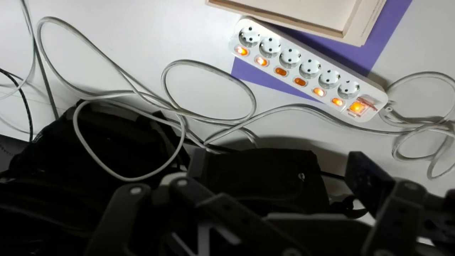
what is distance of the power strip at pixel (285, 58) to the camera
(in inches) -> Close to 19.5 inches.
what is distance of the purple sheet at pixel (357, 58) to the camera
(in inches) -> Close to 19.3 inches.
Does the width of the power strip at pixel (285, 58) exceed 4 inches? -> no
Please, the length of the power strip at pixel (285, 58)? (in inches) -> It's about 12.2 inches long.
